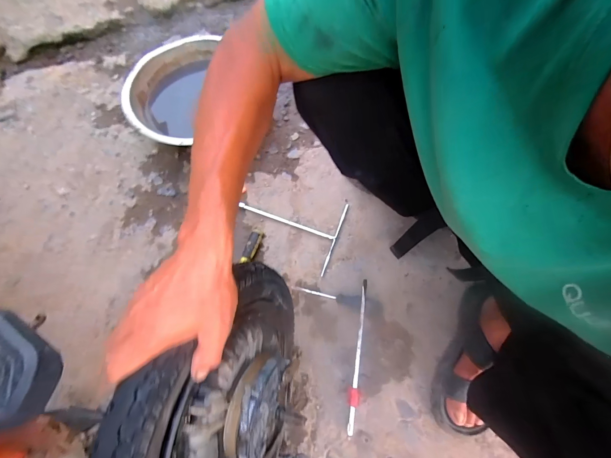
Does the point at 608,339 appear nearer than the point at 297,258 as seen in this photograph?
Yes

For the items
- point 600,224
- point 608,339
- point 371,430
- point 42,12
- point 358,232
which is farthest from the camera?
point 42,12

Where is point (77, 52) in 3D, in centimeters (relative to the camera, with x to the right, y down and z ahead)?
(-82.8, -64.0, 101.4)

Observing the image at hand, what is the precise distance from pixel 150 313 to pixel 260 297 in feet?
0.558

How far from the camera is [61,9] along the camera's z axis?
1.068 m

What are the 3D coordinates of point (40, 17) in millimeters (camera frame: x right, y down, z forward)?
(-978, -780, 1031)

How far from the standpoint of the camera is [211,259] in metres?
0.261

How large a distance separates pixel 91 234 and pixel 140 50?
2.291ft

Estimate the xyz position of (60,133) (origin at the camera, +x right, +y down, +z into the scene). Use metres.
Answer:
(-0.712, -0.277, 0.811)

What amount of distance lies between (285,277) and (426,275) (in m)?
0.313

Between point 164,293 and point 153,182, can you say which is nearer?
point 164,293

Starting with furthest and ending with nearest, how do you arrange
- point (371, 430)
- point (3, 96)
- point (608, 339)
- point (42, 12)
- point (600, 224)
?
point (42, 12) > point (3, 96) > point (371, 430) > point (608, 339) > point (600, 224)

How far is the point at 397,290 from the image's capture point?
60.8cm

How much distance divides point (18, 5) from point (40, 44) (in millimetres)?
232

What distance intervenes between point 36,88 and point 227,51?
101.8 centimetres

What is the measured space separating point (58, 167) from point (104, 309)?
444 mm

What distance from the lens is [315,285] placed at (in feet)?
2.031

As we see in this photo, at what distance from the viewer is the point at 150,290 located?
0.840ft

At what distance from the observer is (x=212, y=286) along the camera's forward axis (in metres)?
0.257

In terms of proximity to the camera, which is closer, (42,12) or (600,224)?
(600,224)

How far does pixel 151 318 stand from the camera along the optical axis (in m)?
0.244

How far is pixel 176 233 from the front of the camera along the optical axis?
26.65 inches

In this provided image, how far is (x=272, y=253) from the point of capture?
2.135 feet
